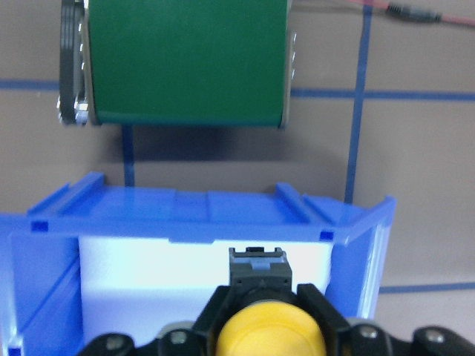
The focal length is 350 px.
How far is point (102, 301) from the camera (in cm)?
36.4
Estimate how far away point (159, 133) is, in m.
0.35
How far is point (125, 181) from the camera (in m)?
0.35
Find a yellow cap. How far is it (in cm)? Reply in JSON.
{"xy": [268, 328], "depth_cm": 11.6}
